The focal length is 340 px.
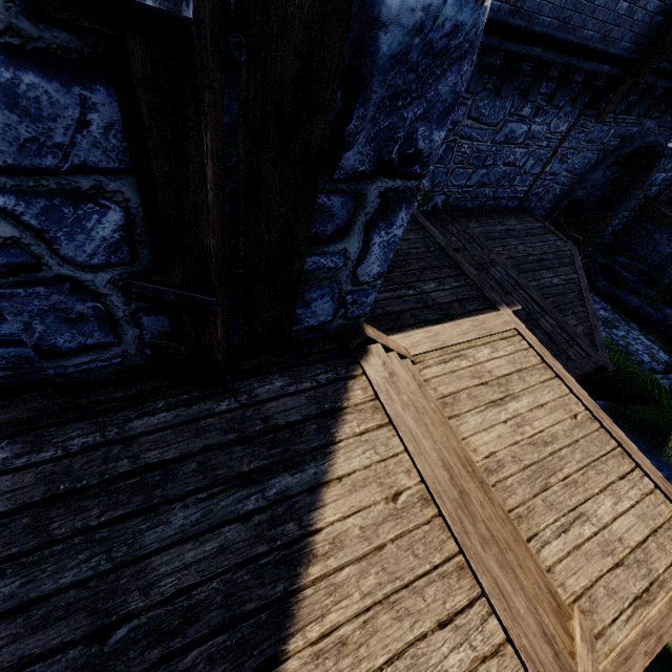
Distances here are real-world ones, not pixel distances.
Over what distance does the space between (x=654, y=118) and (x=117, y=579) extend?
1780 centimetres

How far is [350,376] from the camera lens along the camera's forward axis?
2.78m

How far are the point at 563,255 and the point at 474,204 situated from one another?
3.22 metres

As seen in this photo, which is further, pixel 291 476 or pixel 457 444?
pixel 457 444

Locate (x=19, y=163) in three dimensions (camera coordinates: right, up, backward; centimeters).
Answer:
(-115, 63, -122)

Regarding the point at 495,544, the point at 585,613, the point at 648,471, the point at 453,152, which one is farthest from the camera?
the point at 453,152

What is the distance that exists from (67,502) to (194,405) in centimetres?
81

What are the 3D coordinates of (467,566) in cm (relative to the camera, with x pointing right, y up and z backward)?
(81, -142, -207)

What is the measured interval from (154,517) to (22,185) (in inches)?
67.2

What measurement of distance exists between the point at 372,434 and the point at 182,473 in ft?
4.22

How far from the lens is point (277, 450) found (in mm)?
2258

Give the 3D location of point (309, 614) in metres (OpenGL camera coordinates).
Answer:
(-0.14, -1.46, -1.76)

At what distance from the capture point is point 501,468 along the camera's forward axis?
314 centimetres

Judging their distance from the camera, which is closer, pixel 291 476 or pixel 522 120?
pixel 291 476

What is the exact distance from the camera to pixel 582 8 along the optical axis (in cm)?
697

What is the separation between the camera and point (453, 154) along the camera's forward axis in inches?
361

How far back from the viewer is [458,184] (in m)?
10.1

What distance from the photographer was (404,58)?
1478 millimetres

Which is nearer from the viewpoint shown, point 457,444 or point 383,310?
point 457,444

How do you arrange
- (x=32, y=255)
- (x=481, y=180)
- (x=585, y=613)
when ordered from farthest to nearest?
(x=481, y=180)
(x=585, y=613)
(x=32, y=255)

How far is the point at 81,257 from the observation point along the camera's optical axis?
62.1 inches

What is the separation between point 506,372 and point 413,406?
189 centimetres

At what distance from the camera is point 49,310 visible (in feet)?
5.63
